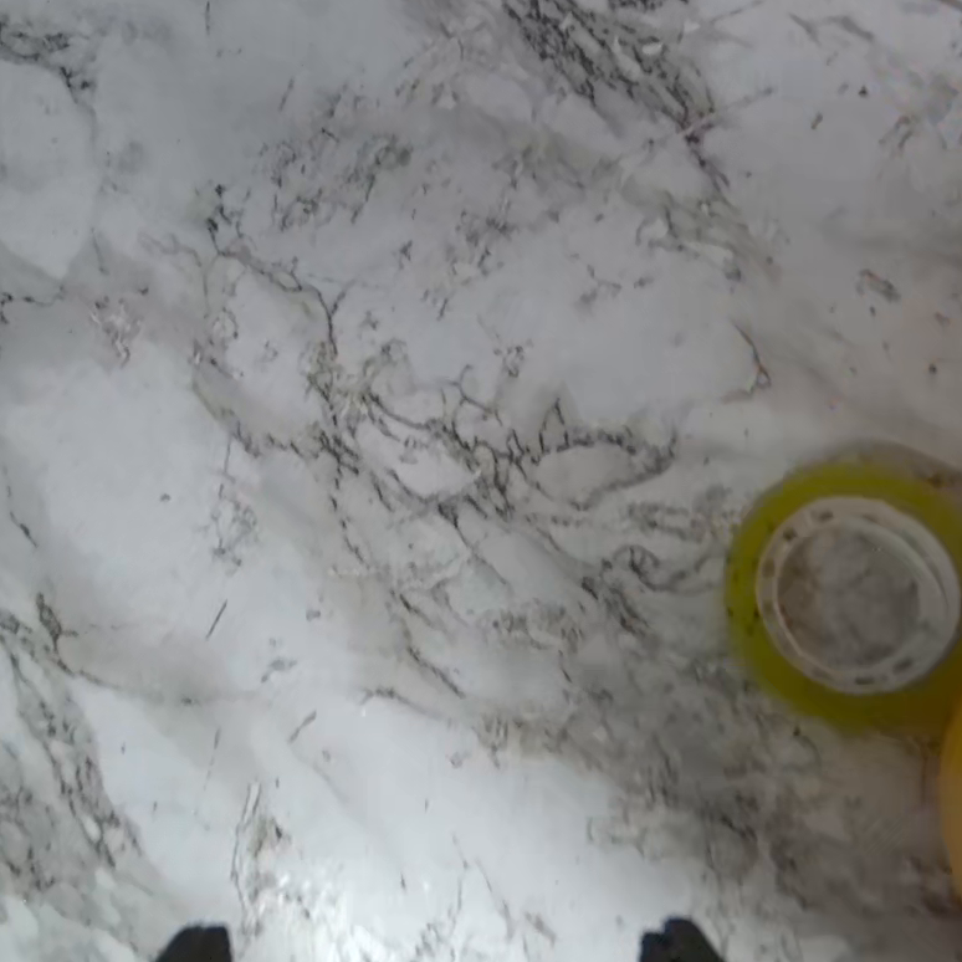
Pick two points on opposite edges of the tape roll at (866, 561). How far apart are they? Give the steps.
Actual span: about 5.9 cm
Opposite edges: (819, 717), (912, 454)
Apparent span = sqrt((912 - 819)^2 + (717 - 454)^2) = 279 px
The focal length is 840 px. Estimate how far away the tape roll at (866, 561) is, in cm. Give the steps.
Depth = focal length * actual span / apparent span = 840 * 5.9 / 279 = 17.8 cm
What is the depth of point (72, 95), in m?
0.269
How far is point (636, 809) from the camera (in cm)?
18.2
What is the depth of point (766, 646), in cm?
16.7
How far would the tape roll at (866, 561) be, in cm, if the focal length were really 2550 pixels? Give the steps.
Depth = focal length * actual span / apparent span = 2550 * 5.9 / 279 = 53.9 cm
